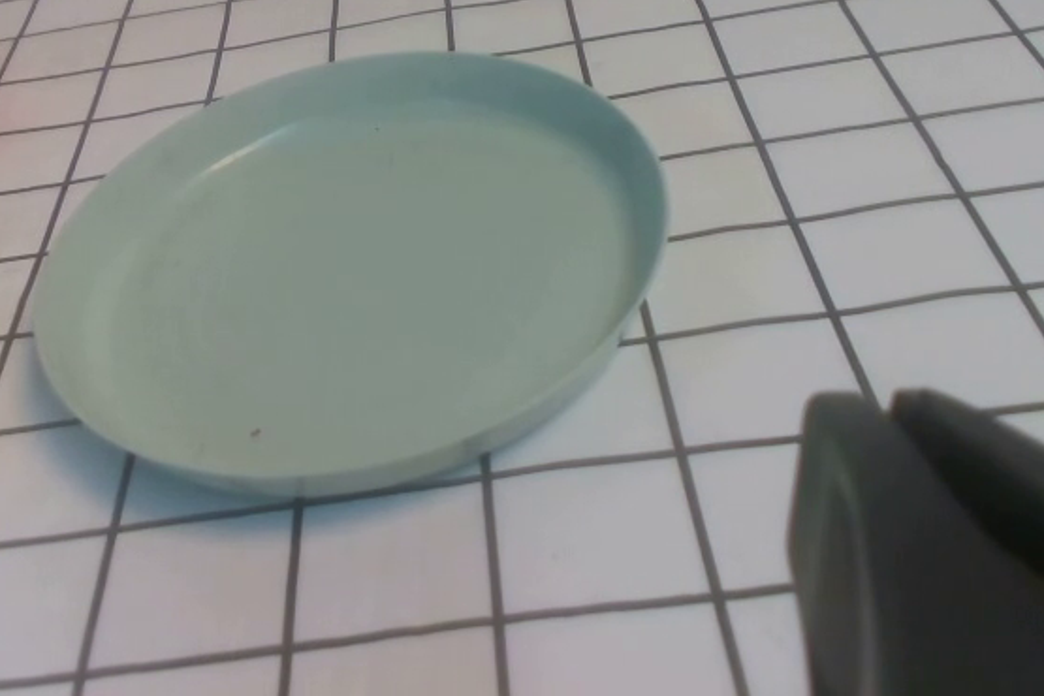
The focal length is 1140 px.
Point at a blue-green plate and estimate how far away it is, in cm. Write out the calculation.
Location: (347, 266)
Opposite edges: (37, 350), (667, 202)
Apparent size = sqrt((667 - 37)^2 + (350 - 202)^2) = 647 px
Physical size: about 19.7 cm
Distance = focal length * physical size / apparent size = 1140 * 19.7 / 647 = 34.7 cm
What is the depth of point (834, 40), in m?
0.439
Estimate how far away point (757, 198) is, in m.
0.376
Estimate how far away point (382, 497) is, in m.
0.308
